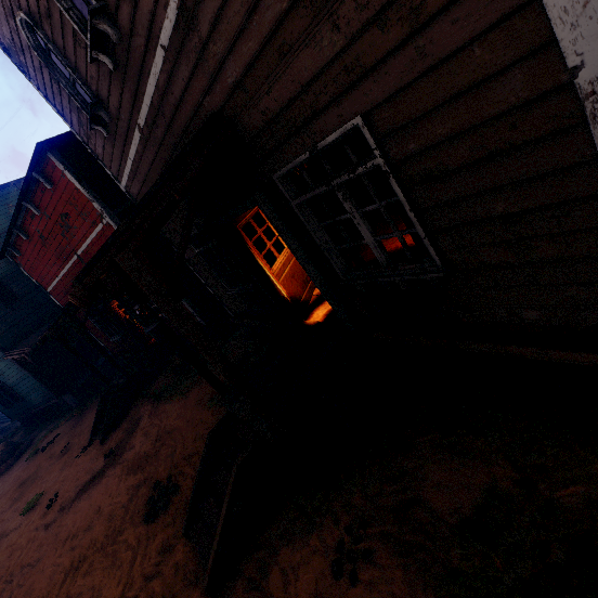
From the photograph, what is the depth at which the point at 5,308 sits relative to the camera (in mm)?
16441

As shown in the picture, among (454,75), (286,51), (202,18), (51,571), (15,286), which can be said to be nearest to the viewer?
(454,75)

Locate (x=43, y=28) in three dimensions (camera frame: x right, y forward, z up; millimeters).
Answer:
(-3769, 5012, 3972)

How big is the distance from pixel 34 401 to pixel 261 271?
19.5 metres

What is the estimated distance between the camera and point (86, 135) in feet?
22.9

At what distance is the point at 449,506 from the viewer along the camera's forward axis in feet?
11.2

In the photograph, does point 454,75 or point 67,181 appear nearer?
point 454,75

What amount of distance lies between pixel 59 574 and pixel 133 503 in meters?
1.77

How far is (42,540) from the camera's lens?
25.8 ft

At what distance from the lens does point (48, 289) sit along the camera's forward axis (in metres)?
14.1

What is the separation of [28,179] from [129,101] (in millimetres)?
6651

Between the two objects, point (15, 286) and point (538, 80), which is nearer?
point (538, 80)

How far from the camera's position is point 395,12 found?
2.08 metres

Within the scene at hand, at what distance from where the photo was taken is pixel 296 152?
3378 millimetres

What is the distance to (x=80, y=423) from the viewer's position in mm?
14174

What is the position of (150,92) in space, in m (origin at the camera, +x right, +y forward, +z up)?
(-1.88, 4.31, 2.58)

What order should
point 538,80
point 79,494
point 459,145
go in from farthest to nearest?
1. point 79,494
2. point 459,145
3. point 538,80

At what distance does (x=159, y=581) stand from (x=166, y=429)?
11.8 ft

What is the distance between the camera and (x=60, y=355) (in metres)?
17.6

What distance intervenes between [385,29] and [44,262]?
1450cm

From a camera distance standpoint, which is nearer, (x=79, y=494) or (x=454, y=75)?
(x=454, y=75)

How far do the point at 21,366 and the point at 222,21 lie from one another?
63.3 feet

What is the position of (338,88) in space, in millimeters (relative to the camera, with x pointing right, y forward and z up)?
(283, 2627, 1559)
